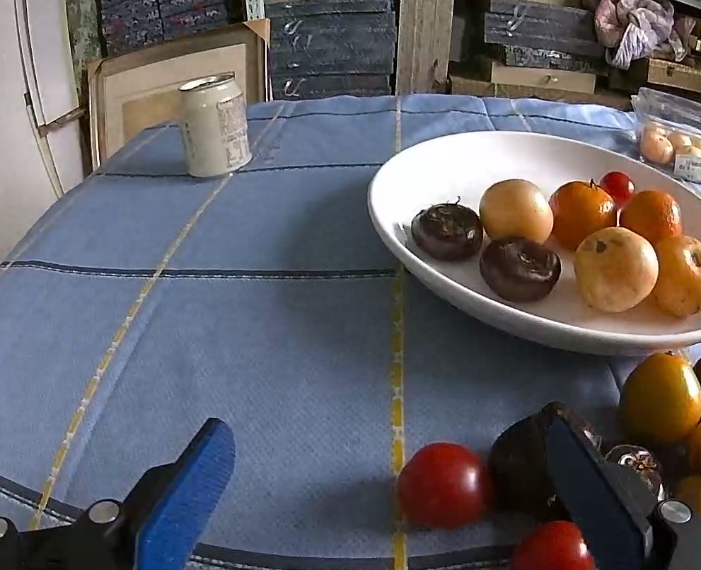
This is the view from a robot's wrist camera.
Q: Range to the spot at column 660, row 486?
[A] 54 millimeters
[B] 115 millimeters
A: B
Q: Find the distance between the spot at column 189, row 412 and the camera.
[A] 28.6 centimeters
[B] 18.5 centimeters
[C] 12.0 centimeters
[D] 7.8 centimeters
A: B
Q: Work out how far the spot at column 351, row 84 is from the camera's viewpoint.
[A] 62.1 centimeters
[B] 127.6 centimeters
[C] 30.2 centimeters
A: B
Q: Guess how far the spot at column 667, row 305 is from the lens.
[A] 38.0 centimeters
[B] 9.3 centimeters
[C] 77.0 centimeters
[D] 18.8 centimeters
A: D
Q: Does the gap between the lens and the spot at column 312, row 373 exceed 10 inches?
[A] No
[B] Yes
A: A
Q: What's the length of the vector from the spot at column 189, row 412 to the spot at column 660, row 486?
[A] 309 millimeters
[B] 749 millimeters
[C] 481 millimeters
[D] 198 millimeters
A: D
